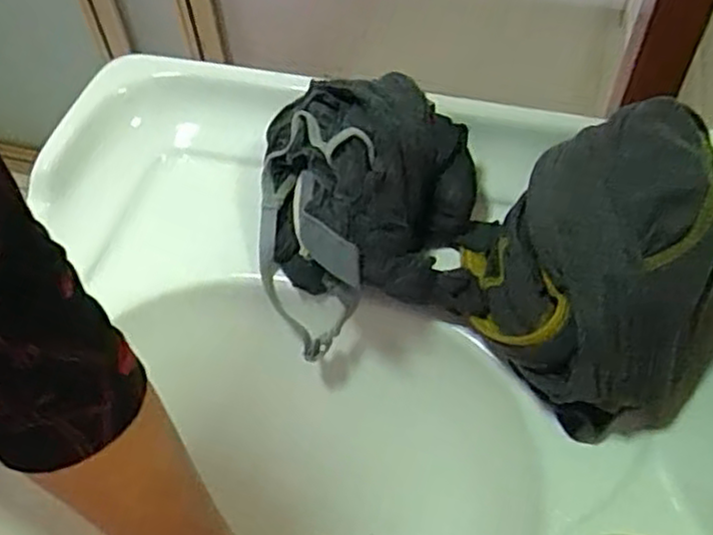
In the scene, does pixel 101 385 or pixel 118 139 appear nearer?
pixel 101 385

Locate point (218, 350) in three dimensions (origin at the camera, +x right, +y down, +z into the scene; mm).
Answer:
(-94, 56, 491)

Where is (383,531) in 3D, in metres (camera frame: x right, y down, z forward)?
(0.017, 0.175, 0.477)

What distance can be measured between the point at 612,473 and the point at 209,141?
0.334 meters

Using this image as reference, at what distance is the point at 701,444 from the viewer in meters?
0.367

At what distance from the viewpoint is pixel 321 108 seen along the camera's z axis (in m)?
0.447

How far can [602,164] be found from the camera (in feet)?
1.238

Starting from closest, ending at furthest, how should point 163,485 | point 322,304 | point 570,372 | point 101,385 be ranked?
point 101,385
point 163,485
point 570,372
point 322,304

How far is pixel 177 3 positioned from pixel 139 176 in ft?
2.277

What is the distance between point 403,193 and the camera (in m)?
0.417

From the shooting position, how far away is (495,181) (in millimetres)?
483

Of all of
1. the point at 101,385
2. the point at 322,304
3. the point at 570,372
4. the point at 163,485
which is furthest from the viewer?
the point at 322,304

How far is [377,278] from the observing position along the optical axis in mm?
406

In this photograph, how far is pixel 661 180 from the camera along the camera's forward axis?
34.9 cm

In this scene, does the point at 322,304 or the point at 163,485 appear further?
the point at 322,304

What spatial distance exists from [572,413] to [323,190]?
0.608ft

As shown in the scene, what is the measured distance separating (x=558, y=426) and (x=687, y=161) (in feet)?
0.509

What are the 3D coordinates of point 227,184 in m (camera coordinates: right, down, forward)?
(-0.090, -0.057, 0.500)

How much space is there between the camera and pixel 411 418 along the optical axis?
477 mm

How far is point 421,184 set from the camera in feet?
1.384

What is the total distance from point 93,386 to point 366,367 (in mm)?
225

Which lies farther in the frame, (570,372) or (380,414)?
(380,414)

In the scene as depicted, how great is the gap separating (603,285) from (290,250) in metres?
0.188
